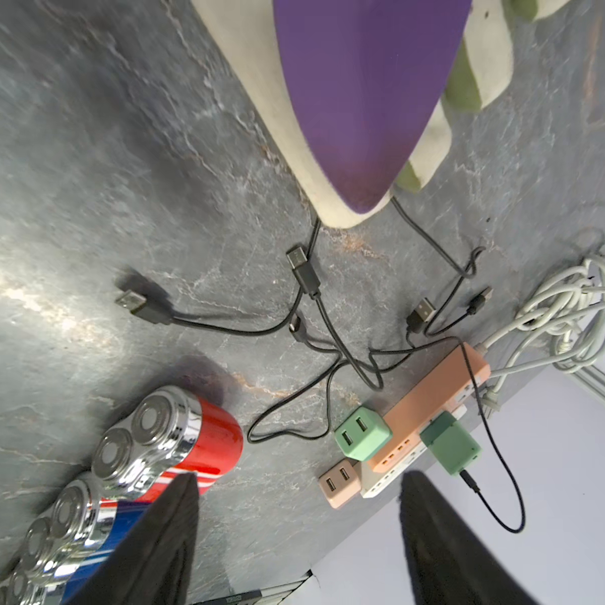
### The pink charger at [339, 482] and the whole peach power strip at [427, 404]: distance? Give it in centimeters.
12

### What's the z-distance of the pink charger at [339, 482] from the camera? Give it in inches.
15

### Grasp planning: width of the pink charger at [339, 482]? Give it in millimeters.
43

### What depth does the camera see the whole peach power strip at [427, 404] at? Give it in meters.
0.35

